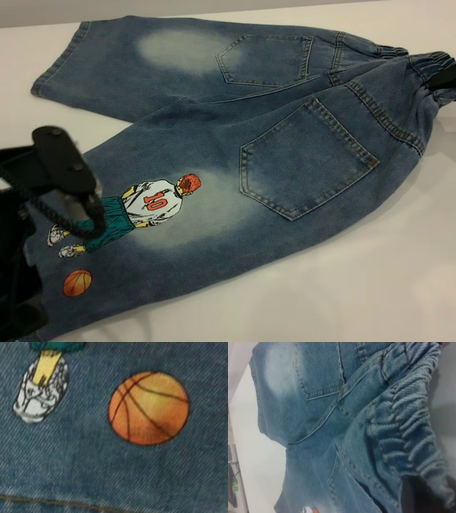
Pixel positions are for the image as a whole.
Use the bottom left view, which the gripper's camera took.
[request] Edge to edge, how wide is the orange ball at (149, 408)?
1: 17 millimetres
2: 10 millimetres
3: 29 millimetres
[reply] 3: 29 millimetres
[request] What distance separates the orange ball at (149, 408) from the camera?
1: 97 millimetres
2: 136 millimetres
[reply] 2: 136 millimetres
